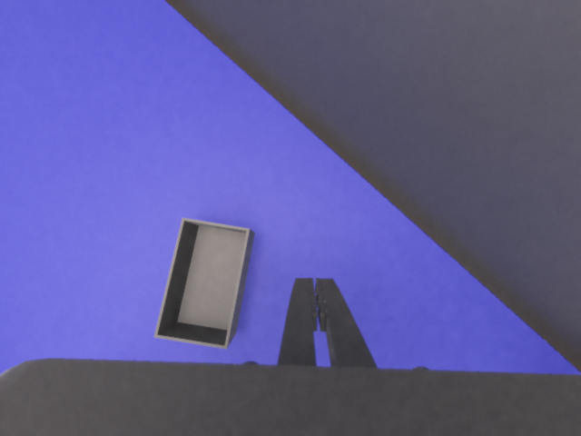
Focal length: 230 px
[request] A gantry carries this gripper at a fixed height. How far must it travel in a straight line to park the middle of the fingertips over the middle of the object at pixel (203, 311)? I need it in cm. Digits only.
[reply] 7.7
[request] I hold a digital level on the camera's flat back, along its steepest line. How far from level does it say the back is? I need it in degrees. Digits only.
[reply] 9
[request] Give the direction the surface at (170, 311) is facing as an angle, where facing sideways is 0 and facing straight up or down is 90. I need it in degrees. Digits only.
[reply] 0
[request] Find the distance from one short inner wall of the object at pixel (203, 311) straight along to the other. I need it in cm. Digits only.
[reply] 8.8
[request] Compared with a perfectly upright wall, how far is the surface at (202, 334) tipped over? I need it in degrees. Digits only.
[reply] 0
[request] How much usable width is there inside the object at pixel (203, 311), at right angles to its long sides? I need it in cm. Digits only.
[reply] 5.1
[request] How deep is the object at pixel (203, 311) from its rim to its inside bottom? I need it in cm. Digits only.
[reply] 3.4
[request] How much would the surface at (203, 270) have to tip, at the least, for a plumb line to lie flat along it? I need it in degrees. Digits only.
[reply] 90
